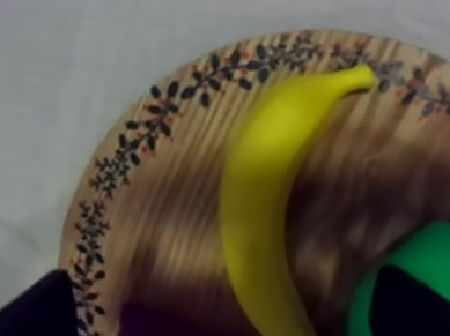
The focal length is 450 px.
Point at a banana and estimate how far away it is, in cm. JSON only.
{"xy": [279, 127], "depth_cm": 21.3}
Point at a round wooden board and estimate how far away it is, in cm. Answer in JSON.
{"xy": [427, 147], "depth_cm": 22.3}
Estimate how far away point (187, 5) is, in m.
0.26
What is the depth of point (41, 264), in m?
0.29
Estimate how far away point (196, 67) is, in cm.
24.9
